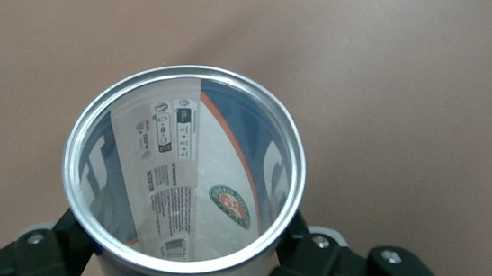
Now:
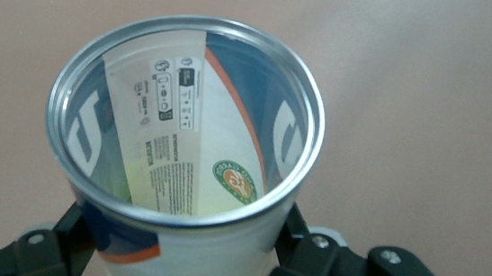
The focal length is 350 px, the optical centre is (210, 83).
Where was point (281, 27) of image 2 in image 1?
[282, 44]
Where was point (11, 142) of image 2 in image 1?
[23, 162]
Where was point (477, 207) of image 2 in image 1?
[470, 222]
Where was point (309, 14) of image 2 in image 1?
[309, 30]
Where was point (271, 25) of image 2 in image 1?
[271, 42]
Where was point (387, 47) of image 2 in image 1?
[384, 63]
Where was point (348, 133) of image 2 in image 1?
[347, 150]
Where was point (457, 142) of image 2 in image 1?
[451, 158]
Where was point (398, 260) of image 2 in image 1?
on the gripper
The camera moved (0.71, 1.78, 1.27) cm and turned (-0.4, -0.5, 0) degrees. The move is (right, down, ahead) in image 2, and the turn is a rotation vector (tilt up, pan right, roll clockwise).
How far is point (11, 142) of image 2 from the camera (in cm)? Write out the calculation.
Same point in image 1: (23, 162)
Lens distortion: small
With the camera's turn undone = (23, 162) rotated by (0.4, 0.5, 0) degrees = (27, 159)
Parallax in y = 159 − 142 = 17 px
Pixels from centre = 159 − 83 = 76 px
Depth = (focal length × move down − pixels from centre × move ahead) ÷ parallax = (350 × 1.78 − 76 × 1.27) ÷ 17 = (623 − 96.52) ÷ 17 = 526.48 ÷ 17 = 31.0 cm
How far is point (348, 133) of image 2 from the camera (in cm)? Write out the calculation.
Same point in image 1: (347, 150)
Lens distortion: small
With the camera's turn undone = (347, 150) rotated by (0.4, 0.5, 0) degrees = (350, 148)
Parallax in y = 148 − 133 = 15 px
Pixels from centre = 148 − 83 = 65 px
Depth = (focal length × move down − pixels from centre × move ahead) ÷ parallax = (350 × 1.78 − 65 × 1.27) ÷ 15 = (623 − 82.55) ÷ 15 = 540.45 ÷ 15 = 36.0 cm
